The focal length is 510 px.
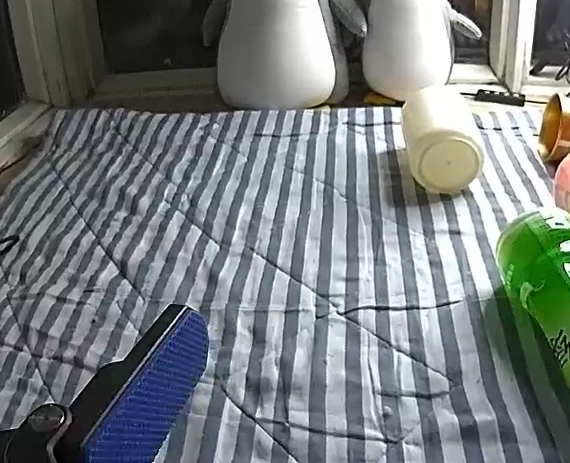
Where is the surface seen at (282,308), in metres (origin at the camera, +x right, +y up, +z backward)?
(-0.003, -0.056, -0.373)

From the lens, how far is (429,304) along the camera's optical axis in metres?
0.357

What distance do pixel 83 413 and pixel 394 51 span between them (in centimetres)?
61.6

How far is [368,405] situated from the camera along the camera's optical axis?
0.295 metres

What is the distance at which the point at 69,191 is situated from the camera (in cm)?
54.6

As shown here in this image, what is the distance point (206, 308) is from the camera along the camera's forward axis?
38.1 centimetres

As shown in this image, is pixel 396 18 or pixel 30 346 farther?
pixel 396 18

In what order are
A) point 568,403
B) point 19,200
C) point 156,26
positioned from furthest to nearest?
point 156,26
point 19,200
point 568,403

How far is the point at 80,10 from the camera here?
29.35 inches

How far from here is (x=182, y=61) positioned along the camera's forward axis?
31.95 inches

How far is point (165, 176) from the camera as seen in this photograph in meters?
0.545

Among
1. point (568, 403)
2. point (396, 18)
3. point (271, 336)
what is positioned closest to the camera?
point (568, 403)

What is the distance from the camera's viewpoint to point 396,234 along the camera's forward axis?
42.5 centimetres

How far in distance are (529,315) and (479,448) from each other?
117 millimetres

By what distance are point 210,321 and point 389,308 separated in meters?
0.131

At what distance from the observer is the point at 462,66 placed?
2.351 ft

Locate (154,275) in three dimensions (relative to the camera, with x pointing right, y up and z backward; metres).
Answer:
(-0.110, -0.038, -0.417)

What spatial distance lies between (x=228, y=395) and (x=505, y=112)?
482 mm

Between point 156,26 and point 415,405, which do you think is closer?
point 415,405

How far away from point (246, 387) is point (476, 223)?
0.802 ft

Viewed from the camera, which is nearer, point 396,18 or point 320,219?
point 320,219

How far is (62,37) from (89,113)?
197 mm

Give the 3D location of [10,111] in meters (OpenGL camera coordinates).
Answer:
(-0.466, 0.173, -0.739)
